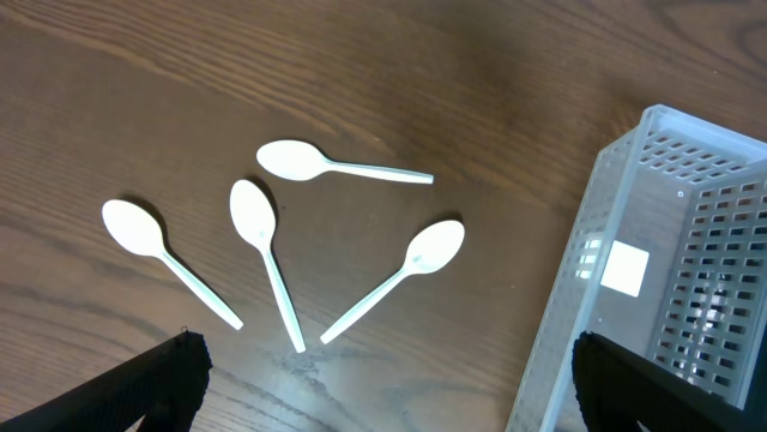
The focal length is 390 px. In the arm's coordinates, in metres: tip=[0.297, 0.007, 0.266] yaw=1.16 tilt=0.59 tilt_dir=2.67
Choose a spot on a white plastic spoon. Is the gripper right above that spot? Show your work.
White plastic spoon: pixel (254, 220)
Where the gripper would land: (373, 289)
Error right in the picture ≈ -0.113 m
Error up in the picture ≈ 0.064 m
Picture right, in the arm's axes = (cos(yaw), sin(yaw)) = (cos(1.16), sin(1.16)) = (0.399, 0.917)
Picture up, in the arm's axes = (-sin(yaw), cos(yaw)) = (-0.917, 0.399)
Move = error right × picture right + error up × picture up = -0.113 × (0.399, 0.917) + 0.064 × (-0.917, 0.399) = (-0.104, -0.078) m
Target = tip + move = (0.297, 0.007) + (-0.104, -0.078) = (0.193, -0.071) m
Length of the move = √((-0.104)² + (-0.078)²) = 0.130 m
Lined up (within 0.02 m)? 0.130 ≥ 0.02, so no
